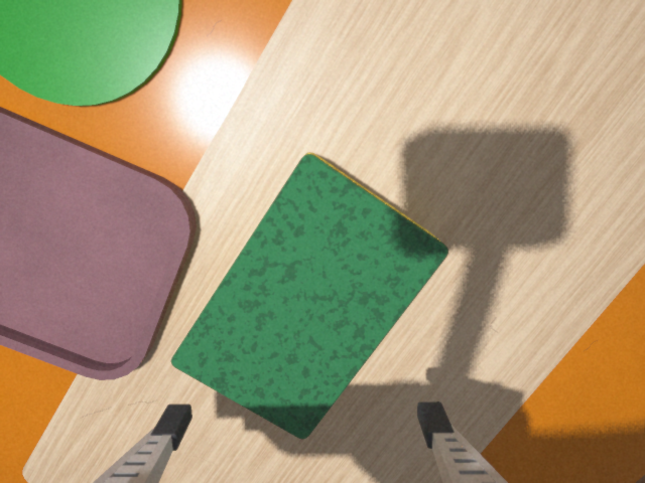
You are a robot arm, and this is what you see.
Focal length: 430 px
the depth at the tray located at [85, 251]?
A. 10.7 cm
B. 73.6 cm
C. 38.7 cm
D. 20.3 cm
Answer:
D
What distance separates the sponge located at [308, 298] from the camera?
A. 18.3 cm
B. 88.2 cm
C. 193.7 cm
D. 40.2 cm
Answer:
A
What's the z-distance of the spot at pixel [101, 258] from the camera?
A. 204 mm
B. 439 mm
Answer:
A
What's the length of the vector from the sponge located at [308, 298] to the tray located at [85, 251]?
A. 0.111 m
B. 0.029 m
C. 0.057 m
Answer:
A
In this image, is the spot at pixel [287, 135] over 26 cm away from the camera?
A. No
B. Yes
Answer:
A
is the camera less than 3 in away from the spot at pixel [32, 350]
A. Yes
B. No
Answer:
B
